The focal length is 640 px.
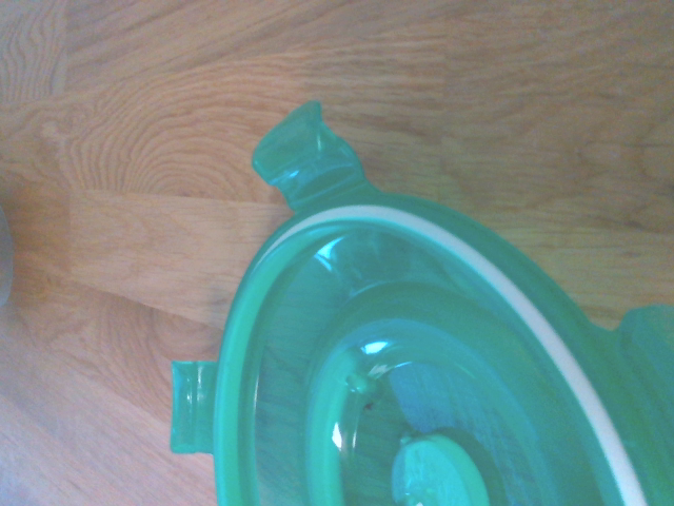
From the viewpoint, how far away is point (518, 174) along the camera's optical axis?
155 millimetres

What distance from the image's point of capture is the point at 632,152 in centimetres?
13.7

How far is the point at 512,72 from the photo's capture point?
155 millimetres

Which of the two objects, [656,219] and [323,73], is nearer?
[656,219]

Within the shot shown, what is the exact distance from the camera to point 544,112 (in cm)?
15.0

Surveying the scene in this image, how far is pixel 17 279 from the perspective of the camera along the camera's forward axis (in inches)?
16.37

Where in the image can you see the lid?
(422, 369)

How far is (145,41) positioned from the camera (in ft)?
0.917

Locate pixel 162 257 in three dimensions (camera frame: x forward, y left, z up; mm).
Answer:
(281, 77, -4)

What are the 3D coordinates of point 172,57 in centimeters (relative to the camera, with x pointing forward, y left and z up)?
(26.5, 6.9, 7.8)

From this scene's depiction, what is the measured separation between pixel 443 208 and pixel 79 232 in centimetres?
23.8

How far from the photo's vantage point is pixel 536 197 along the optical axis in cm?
15.3

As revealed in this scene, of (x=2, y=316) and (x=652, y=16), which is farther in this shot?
(x=2, y=316)

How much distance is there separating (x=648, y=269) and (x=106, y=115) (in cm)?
25.7

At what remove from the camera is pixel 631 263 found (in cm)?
13.8

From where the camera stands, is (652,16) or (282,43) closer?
(652,16)

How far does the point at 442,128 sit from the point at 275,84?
0.241 ft

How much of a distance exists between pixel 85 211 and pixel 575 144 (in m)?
0.264
